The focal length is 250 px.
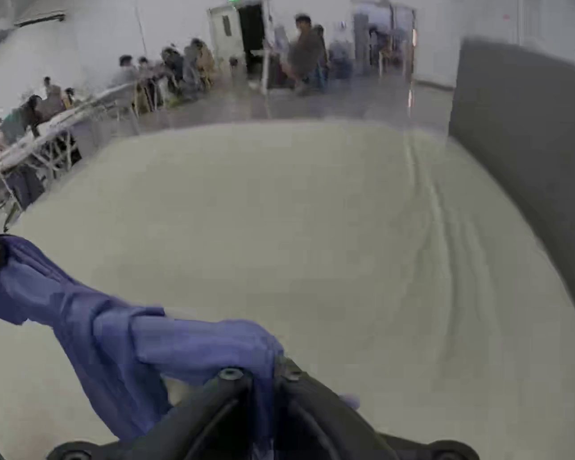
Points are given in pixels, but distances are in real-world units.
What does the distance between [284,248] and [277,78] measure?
4.149 metres

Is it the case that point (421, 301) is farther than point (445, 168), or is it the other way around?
point (445, 168)

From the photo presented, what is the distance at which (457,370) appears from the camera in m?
0.303

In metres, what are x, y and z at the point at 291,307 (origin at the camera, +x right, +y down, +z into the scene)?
(0.009, 0.128, 0.408)

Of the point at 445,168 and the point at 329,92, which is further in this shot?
the point at 329,92

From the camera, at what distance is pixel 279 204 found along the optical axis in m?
0.620

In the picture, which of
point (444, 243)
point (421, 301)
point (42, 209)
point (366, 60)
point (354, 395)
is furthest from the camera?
point (366, 60)

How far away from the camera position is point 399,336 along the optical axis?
360 mm

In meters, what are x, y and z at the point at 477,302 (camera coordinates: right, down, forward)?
(0.370, 0.128, 0.391)

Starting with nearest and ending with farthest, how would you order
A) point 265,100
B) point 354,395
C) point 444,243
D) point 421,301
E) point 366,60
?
point 354,395 → point 421,301 → point 444,243 → point 265,100 → point 366,60

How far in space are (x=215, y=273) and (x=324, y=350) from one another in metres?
0.247

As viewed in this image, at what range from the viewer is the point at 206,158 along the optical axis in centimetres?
86.0

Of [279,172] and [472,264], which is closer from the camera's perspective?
[472,264]

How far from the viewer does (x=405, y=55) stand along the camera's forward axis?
5.123 meters

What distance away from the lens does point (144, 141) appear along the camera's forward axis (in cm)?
111.2

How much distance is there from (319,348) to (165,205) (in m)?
0.544

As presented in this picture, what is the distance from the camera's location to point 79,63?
5001 millimetres

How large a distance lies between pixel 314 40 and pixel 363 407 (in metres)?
4.169

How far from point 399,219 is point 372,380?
1.240 feet

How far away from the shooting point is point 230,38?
521.3 centimetres

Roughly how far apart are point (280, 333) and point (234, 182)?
473 mm

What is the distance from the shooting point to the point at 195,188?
2.302ft

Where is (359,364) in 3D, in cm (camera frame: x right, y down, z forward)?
(11.1, 19.5, 33.1)
